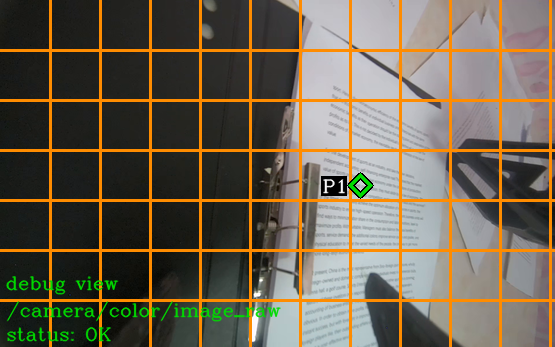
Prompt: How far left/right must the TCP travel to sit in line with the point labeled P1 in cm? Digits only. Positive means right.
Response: 7.6

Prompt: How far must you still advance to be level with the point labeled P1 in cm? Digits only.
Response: 7.7

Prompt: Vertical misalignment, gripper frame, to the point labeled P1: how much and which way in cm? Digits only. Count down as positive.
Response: -0.7

